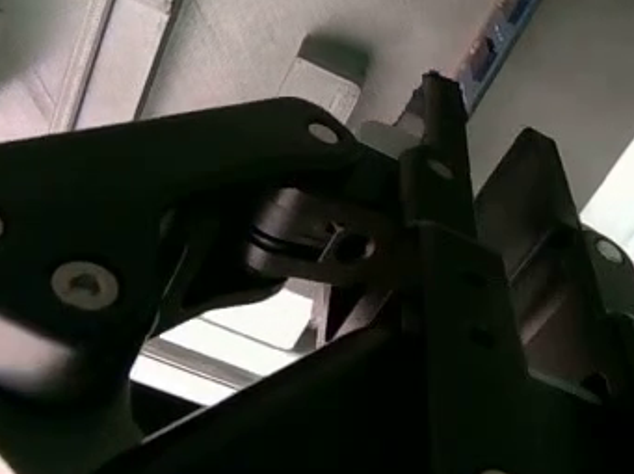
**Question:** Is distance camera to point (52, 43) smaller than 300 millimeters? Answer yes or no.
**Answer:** yes

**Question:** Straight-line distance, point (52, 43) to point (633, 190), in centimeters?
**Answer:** Best guess: 16.0 centimeters.

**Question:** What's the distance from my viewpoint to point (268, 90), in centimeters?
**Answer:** I'd say 19.2 centimeters.

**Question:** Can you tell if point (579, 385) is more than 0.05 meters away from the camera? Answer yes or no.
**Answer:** yes

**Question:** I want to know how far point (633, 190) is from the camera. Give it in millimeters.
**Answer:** 202 millimeters, roughly.

